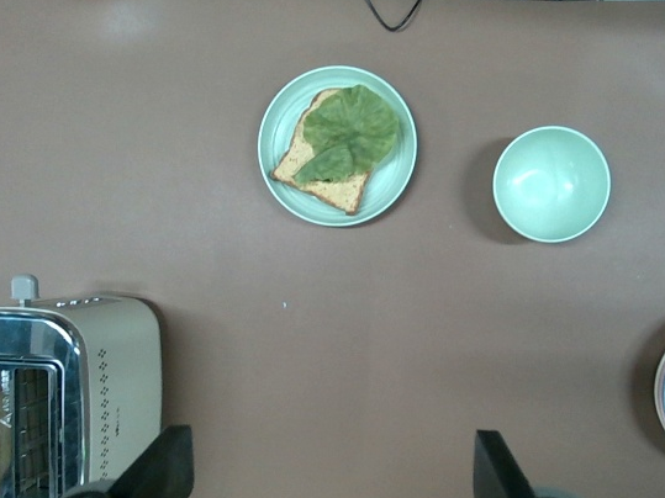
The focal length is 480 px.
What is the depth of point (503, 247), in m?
0.610
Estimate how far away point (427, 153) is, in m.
0.612
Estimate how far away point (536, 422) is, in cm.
61.4
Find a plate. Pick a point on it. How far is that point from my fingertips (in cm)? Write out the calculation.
Where the fingertips would meet: at (334, 455), depth ≈ 16.4 cm
Plate: at (389, 180), depth ≈ 60.7 cm
Forward = object depth - fingertip depth = 60.7 - 16.4 = 44.3 cm
Right of the fingertips ≈ 4.2 cm
Down from the fingertips ≈ -18.3 cm
Straight-line distance = sqrt(forward^2 + right^2 + down^2) = sqrt(44.3^2 + 4.2^2 + (-18.3)^2) = 48.1 cm
